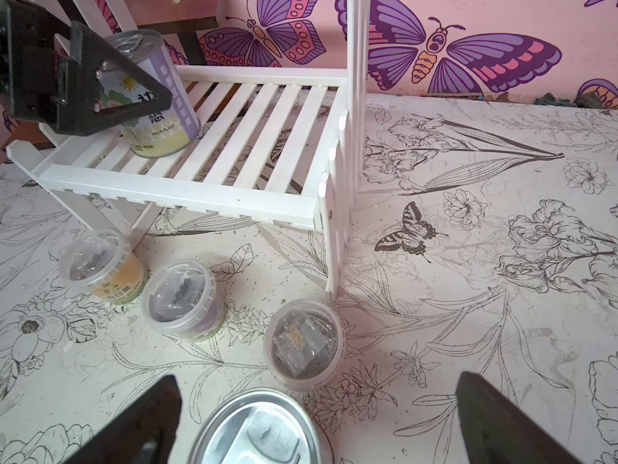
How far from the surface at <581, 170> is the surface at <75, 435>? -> 66.5 centimetres
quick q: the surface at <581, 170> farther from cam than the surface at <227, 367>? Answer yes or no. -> Yes
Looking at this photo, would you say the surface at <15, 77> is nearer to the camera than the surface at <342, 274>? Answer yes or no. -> Yes
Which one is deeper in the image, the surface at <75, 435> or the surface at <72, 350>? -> The surface at <72, 350>
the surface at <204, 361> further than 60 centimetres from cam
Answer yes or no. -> No
